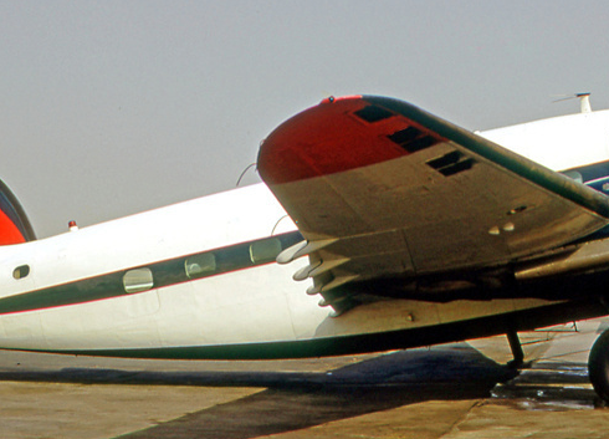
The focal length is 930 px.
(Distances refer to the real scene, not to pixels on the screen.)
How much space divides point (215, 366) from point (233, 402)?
5681mm

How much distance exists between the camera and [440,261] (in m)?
9.61

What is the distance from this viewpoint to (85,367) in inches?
672

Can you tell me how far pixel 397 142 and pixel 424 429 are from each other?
123 inches

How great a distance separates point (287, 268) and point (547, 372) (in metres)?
4.49

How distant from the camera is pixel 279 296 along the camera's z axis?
1165cm

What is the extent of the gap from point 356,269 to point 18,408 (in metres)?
4.60

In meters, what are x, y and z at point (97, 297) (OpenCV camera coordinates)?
(-2.76, 1.04, 12.52)

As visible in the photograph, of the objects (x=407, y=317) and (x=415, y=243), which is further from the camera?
(x=407, y=317)

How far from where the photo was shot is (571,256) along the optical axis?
9.49 metres

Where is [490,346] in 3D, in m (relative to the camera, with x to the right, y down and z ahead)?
(3.78, 2.57, 19.00)

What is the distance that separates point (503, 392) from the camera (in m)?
11.4

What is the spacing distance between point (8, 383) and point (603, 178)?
925 centimetres

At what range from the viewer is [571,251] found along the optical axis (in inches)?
373

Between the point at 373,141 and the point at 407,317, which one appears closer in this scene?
the point at 373,141

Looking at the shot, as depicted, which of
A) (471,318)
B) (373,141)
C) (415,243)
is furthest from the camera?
(471,318)

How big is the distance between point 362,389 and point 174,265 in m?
3.01

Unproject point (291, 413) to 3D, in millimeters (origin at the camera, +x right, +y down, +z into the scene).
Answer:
(-141, 2125, 10311)

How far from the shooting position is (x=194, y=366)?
1721 centimetres

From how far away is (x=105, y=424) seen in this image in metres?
9.89

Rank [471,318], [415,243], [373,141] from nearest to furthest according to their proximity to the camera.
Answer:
[373,141], [415,243], [471,318]

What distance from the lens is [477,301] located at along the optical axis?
35.3ft
